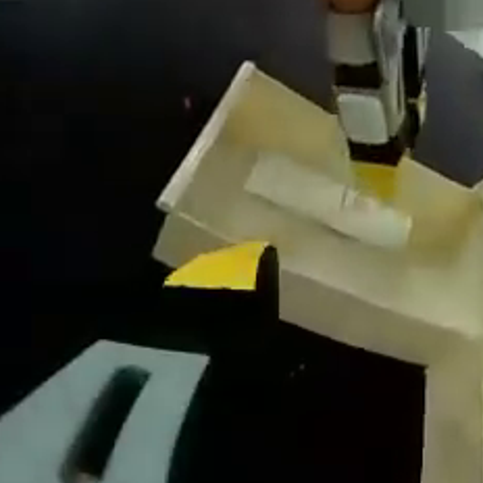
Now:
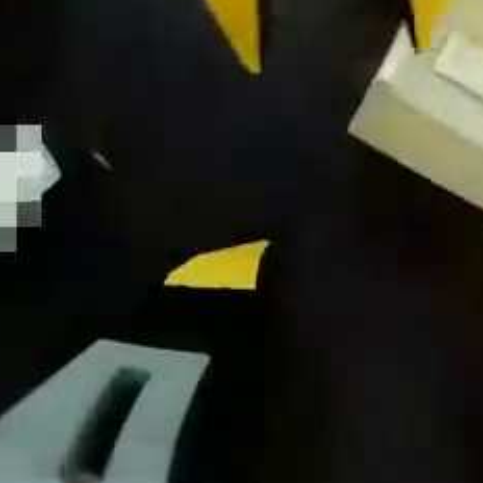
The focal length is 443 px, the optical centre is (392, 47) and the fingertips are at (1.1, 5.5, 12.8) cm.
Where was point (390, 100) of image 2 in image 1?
[180, 223]
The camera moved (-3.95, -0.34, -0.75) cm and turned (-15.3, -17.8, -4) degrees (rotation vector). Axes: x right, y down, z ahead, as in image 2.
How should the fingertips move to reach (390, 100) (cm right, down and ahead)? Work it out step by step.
Match in image 1: (180, 223)
Lens distortion: too large to triangulate
Estimated depth ~ 21.0 cm
Right of the camera = (x - centre x) * depth / focal length = (390 - 392) * 21.0 / 443 = -0.1 cm
Down from the camera = (y - centre y) * depth / focal length = (100 - 47) * 21.0 / 443 = 2.5 cm
Offset = (right, down, depth) - fingertips = (-0.1, 2.5, 21.0) - (1.1, 5.5, 12.8) = (-1.2, -3.0, 8.2) cm
Would closing now pinch that exact spot? no
